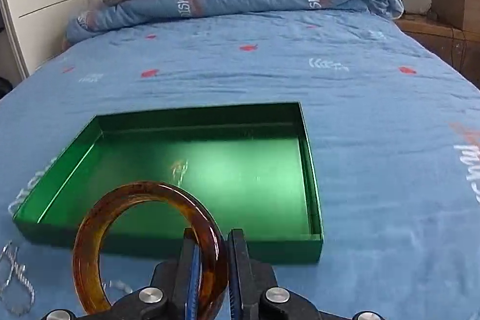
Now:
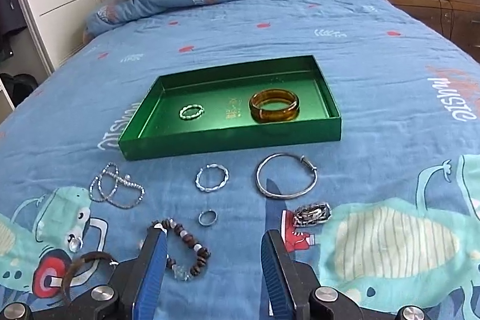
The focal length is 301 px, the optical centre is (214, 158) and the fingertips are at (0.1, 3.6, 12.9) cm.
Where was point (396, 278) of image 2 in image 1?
out of view
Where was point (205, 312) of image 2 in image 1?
out of view
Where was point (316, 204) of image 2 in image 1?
out of view
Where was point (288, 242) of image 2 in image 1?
out of view
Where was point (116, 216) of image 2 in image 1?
out of view
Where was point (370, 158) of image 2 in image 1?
[360, 302]
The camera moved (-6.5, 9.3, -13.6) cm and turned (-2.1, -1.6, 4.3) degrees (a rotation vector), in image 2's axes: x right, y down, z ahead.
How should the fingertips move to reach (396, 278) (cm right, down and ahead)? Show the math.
Same point in image 1: out of view, so can't triangulate
Depth by eye ≈ 20.9 cm
Right of the camera ≈ 15.8 cm
Down from the camera ≈ 10.4 cm
From the fingertips = (right, down, depth) - fingertips = (15.8, 10.4, 20.9) - (0.1, 3.6, 12.9) = (15.7, 6.8, 8.0) cm
Between the fingers? no
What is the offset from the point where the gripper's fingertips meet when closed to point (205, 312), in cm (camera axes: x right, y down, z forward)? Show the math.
Same point in image 1: out of view, so can't triangulate
Depth by eye ≈ 23.5 cm
Right of the camera ≈ -0.8 cm
Down from the camera ≈ 13.3 cm
From the fingertips = (right, down, depth) - fingertips = (-0.8, 13.3, 23.5) - (0.1, 3.6, 12.9) = (-0.9, 9.7, 10.6) cm
Between the fingers? no
